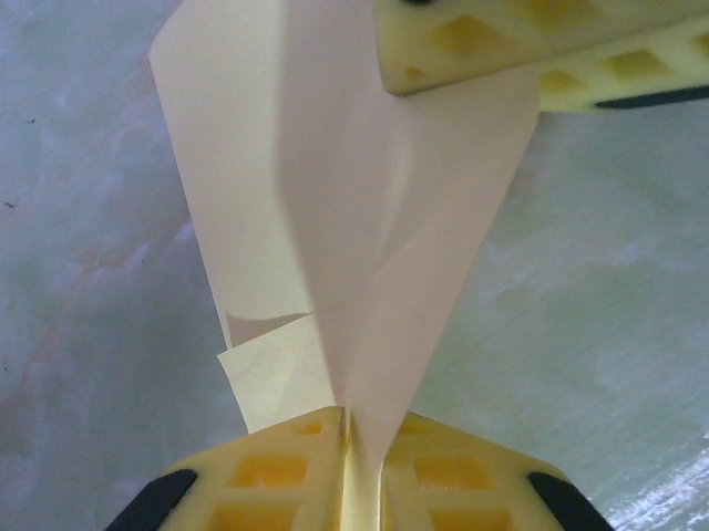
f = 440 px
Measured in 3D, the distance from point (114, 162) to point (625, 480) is 16.3 cm.
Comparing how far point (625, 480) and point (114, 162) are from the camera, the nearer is point (625, 480).
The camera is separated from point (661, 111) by 10.2 cm.
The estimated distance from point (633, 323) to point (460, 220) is 4.5 cm.
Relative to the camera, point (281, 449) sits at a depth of 7.2 cm.
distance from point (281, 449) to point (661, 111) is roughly 11.2 cm
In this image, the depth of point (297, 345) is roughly 11.3 cm.
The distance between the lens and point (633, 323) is 9.6 cm.
